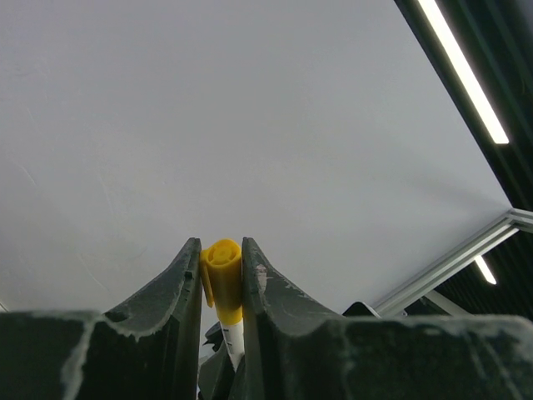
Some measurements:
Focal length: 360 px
From the fingertips, the distance to the marker comes to 27 mm.
